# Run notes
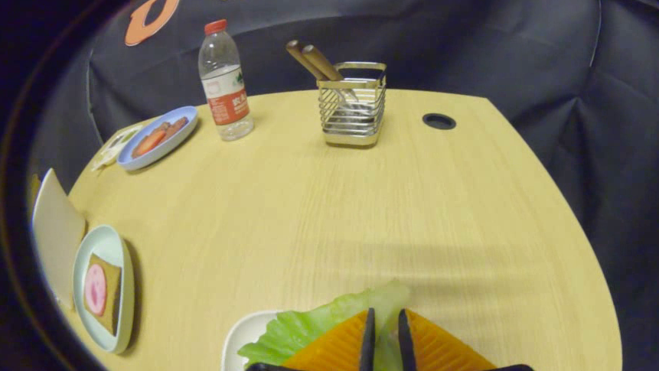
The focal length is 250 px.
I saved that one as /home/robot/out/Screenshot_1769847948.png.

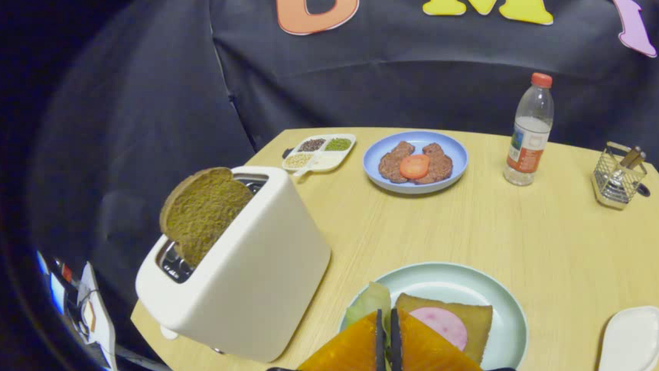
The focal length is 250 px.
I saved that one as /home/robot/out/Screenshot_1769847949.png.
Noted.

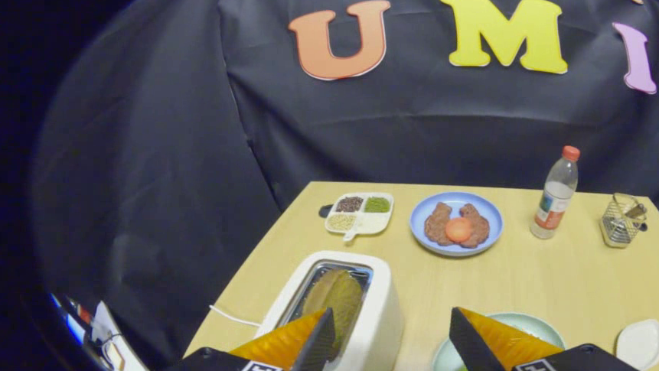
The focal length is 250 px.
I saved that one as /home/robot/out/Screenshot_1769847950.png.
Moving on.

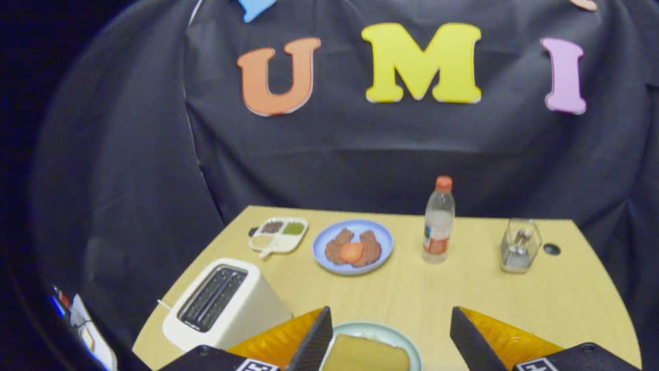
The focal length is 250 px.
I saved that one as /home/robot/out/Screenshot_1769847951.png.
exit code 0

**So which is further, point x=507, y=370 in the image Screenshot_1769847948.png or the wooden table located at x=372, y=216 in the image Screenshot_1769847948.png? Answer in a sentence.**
Of the two, point x=507, y=370 in the image Screenshot_1769847948.png and the wooden table located at x=372, y=216 in the image Screenshot_1769847948.png, the farther is the wooden table located at x=372, y=216 in the image Screenshot_1769847948.png.

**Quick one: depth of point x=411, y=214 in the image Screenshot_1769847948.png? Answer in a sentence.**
The estimated depth of point x=411, y=214 in the image Screenshot_1769847948.png from the camera is 229 mm.

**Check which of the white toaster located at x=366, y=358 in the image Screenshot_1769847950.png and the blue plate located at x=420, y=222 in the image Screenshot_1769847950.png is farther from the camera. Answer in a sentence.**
Between the blue plate located at x=420, y=222 in the image Screenshot_1769847950.png and the white toaster located at x=366, y=358 in the image Screenshot_1769847950.png, the one that lies farther from the camera is the blue plate.

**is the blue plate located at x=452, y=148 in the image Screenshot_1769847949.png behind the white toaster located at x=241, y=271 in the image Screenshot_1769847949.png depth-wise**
yes

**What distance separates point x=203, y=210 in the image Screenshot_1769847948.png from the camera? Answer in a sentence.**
The distance from the camera to point x=203, y=210 in the image Screenshot_1769847948.png comes out to 275 mm.

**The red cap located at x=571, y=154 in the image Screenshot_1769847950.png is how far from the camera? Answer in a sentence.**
The scene depth at the red cap located at x=571, y=154 in the image Screenshot_1769847950.png is 270 mm.

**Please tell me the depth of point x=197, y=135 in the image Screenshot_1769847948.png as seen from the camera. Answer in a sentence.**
The camera sees point x=197, y=135 in the image Screenshot_1769847948.png at a depth of 449 mm.

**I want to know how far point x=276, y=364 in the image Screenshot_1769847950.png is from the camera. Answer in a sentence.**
Point x=276, y=364 in the image Screenshot_1769847950.png is at a depth of 76 mm.

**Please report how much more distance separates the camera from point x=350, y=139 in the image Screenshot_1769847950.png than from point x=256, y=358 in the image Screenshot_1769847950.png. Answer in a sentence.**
With point x=256, y=358 in the image Screenshot_1769847950.png set to zero depth, point x=350, y=139 in the image Screenshot_1769847950.png sits at 709 mm.

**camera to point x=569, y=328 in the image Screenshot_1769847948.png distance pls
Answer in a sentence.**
The distance from the camera to point x=569, y=328 in the image Screenshot_1769847948.png comes out to 92 mm.

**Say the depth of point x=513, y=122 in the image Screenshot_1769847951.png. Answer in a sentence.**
The estimated depth of point x=513, y=122 in the image Screenshot_1769847951.png from the camera is 586 mm.

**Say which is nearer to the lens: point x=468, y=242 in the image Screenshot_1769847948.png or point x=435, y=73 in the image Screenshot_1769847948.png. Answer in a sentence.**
Depth-wise, of point x=468, y=242 in the image Screenshot_1769847948.png and point x=435, y=73 in the image Screenshot_1769847948.png, the nearer is point x=468, y=242 in the image Screenshot_1769847948.png.

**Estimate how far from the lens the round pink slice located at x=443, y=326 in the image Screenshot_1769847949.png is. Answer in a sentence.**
The depth of the round pink slice located at x=443, y=326 in the image Screenshot_1769847949.png is 186 mm.

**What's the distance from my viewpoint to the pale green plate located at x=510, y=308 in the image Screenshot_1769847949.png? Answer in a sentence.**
The pale green plate located at x=510, y=308 in the image Screenshot_1769847949.png has a depth from the camera of 178 mm.

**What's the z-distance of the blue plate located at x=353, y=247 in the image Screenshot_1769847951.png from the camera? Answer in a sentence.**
The range from the camera to the blue plate located at x=353, y=247 in the image Screenshot_1769847951.png is 592 mm.

